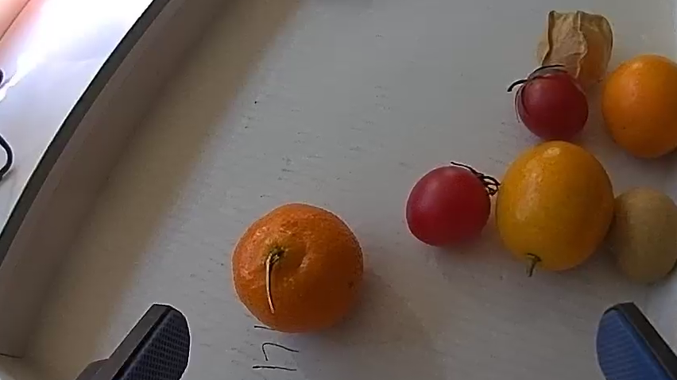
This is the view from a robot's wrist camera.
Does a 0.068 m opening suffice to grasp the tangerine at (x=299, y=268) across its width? Yes
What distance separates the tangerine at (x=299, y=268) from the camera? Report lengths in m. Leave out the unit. 0.116
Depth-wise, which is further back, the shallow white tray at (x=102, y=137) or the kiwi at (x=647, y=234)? shallow white tray
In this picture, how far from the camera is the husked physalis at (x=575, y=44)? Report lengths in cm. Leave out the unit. 15.3
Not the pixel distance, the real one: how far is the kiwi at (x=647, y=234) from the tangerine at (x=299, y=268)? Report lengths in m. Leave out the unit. 0.095
